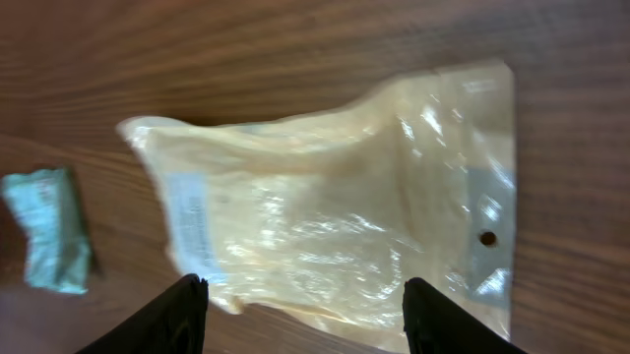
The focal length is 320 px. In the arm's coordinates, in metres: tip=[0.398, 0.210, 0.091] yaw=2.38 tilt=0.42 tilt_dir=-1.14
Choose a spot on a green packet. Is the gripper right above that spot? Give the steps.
Green packet: pixel (37, 193)
Going straight down, the gripper lands at: (369, 206)
Error right in the picture ≈ -0.311 m
Error up in the picture ≈ -0.038 m, ignoring height (the point only appears above the landing spot because of the viewpoint)
Picture right, in the arm's axes = (cos(yaw), sin(yaw)) = (cos(2.38), sin(2.38)) = (-0.724, 0.690)
Picture up, in the arm's axes = (-sin(yaw), cos(yaw)) = (-0.690, -0.724)
Move = error right × picture right + error up × picture up = -0.311 × (-0.724, 0.690) + (-0.038) × (-0.690, -0.724) = (0.251, -0.187) m
New position = tip + move = (0.398, 0.210) + (0.251, -0.187) = (0.649, 0.023) m
Length of the move = √(0.251² + (-0.187)²) = 0.313 m
Lined up (within 0.02 m)? 0.313 ≥ 0.02, so no
